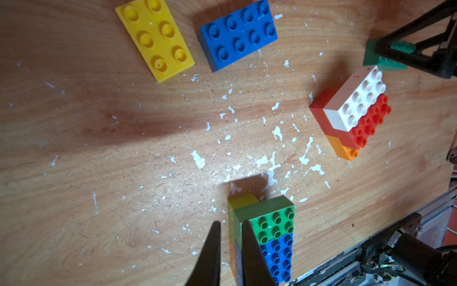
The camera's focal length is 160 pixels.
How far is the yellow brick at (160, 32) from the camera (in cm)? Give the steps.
Real size ~ 3.1 cm
Opposite edges: (136, 46), (176, 24)
Size in pixels = sqrt((176 - 136)**2 + (46 - 24)**2) = 46 px
Depth = focal length * real size / size in pixels = 160 * 3.1 / 46 = 10.8 cm
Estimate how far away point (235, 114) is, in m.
0.167
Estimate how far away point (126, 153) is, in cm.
13.9
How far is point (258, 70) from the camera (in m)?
0.166
